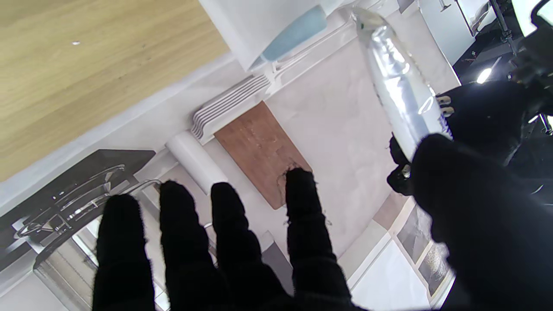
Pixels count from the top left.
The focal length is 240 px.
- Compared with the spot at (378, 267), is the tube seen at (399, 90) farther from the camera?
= Nope
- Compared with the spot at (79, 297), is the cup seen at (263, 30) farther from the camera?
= Nope
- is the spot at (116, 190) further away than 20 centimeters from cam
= Yep
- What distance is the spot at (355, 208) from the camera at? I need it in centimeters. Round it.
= 71
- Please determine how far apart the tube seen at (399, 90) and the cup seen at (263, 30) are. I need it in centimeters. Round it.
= 11
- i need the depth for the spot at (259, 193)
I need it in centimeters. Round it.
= 62
